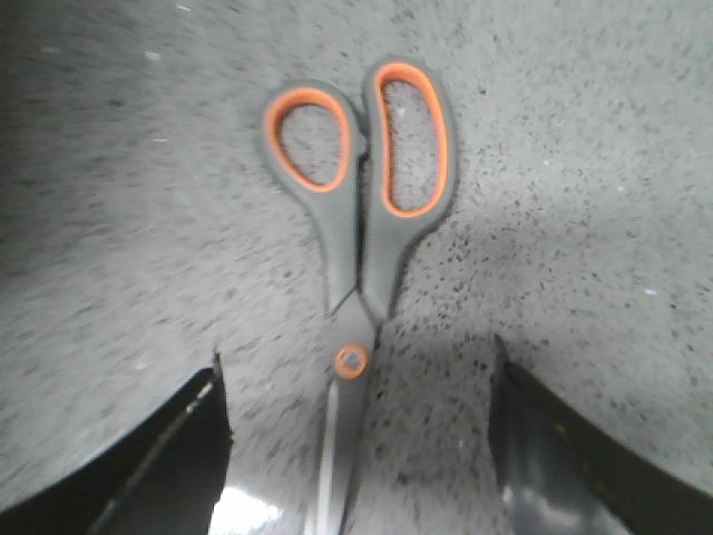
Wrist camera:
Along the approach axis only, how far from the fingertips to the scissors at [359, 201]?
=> Approx. 10.0 centimetres.
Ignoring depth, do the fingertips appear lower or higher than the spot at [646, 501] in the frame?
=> In the frame, the fingertips appear higher than the spot at [646, 501].
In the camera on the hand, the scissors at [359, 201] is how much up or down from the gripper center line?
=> Nudge it 1.8 centimetres up.
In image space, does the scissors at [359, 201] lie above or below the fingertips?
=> The scissors at [359, 201] appears above the fingertips in the picture.
